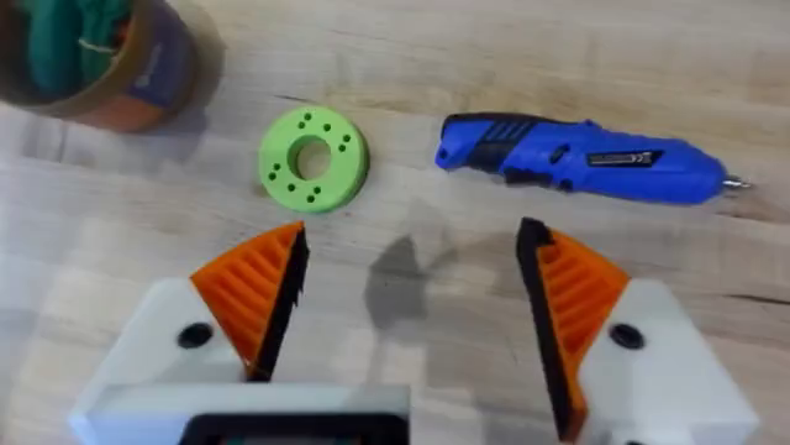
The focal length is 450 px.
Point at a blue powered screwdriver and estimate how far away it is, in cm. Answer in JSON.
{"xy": [580, 162], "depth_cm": 31.5}
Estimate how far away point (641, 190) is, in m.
0.313
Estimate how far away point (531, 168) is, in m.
0.328
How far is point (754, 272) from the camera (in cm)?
33.7
